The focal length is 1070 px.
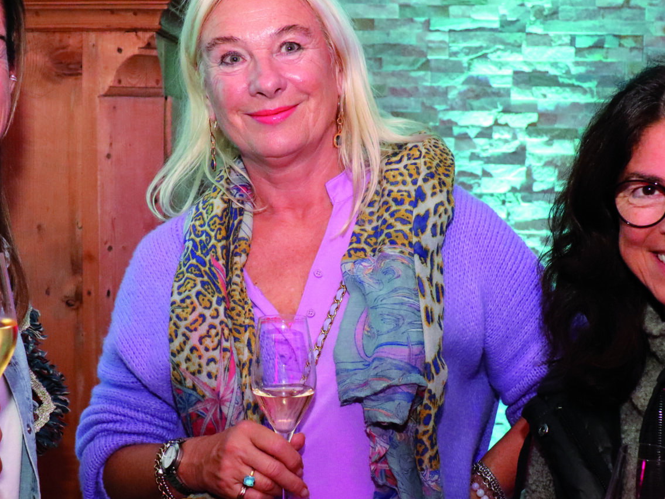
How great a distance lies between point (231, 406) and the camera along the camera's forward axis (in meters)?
1.56

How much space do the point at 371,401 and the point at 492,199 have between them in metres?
3.17

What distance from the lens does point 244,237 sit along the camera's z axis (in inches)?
72.3

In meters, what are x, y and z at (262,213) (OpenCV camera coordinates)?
(-0.12, -0.06, 1.88)

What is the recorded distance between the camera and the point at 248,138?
1.79m

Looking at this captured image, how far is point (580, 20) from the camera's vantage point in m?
4.64

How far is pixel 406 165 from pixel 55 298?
1443 millimetres

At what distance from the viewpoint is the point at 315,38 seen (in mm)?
1822

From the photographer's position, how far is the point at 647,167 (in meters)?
1.53

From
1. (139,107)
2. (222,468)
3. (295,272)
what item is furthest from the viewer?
(139,107)

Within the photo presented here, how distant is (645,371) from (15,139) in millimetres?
1930

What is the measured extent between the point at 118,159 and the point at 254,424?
156 cm

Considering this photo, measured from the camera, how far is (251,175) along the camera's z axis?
6.20ft

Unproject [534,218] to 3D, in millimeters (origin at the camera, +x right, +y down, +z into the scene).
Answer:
(867, -131, 4663)

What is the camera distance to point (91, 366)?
2.92 meters

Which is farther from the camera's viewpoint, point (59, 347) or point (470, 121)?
point (470, 121)

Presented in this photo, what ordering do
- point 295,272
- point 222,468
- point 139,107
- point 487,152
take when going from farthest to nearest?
point 487,152 > point 139,107 > point 295,272 > point 222,468

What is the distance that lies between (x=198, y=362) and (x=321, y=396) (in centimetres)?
21

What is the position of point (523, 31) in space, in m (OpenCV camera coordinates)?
(0.81, -0.92, 4.65)

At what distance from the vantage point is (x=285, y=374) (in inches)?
55.9

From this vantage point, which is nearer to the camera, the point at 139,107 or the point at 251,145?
the point at 251,145

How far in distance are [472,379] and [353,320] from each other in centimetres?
28

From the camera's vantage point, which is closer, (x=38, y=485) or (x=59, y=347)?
(x=38, y=485)
